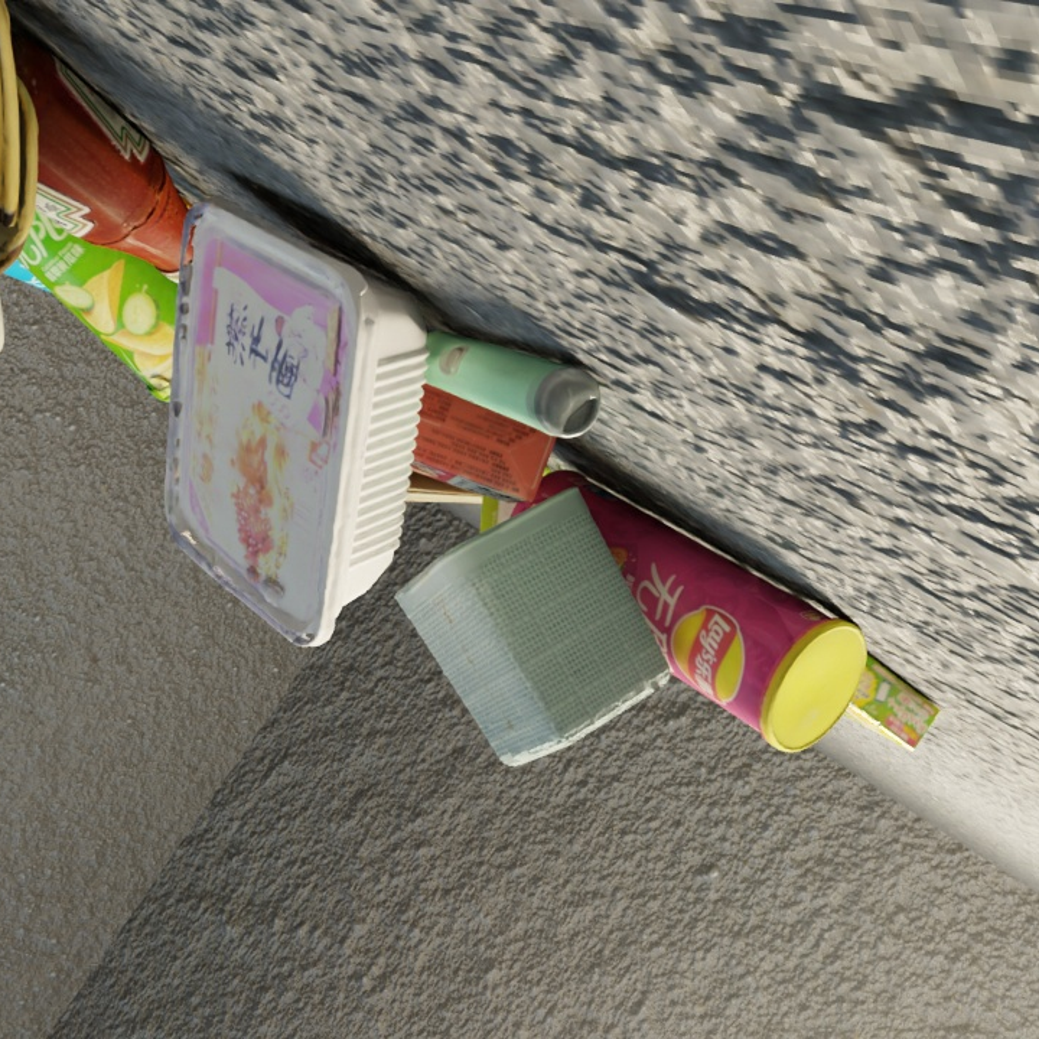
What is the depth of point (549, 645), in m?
0.64
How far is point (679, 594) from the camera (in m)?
0.68
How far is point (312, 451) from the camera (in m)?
0.57
